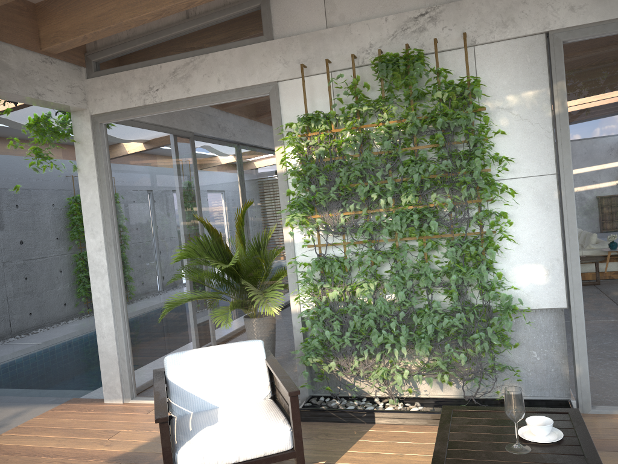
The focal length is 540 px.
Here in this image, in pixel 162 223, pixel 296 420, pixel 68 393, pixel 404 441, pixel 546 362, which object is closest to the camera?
pixel 296 420

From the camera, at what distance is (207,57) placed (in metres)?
4.43

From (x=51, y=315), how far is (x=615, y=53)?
9494 millimetres

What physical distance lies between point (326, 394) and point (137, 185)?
2.46 meters

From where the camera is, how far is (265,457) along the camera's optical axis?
3026mm

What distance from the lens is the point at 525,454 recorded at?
243cm

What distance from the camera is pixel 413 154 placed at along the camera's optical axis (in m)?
3.88

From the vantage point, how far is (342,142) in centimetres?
402

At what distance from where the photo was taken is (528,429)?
8.74ft

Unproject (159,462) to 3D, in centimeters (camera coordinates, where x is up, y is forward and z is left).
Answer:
(-157, 364, 102)

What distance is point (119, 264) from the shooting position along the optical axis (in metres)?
4.92

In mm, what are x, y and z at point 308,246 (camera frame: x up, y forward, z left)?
(-110, 4163, 7)

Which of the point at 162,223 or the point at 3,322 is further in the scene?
the point at 3,322

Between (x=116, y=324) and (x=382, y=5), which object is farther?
(x=116, y=324)

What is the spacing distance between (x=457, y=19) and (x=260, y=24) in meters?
1.55

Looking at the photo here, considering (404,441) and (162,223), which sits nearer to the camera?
(404,441)

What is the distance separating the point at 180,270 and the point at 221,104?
58.3 inches

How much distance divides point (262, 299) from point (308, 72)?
1.88 metres

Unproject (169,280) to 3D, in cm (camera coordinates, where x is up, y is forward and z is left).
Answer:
(-43, 476, 124)

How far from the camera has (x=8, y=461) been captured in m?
3.90

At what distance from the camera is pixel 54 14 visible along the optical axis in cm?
428

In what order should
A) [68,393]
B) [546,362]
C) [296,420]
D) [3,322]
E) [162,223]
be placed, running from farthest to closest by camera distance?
[3,322] → [68,393] → [162,223] → [546,362] → [296,420]

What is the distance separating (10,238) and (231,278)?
6235 mm
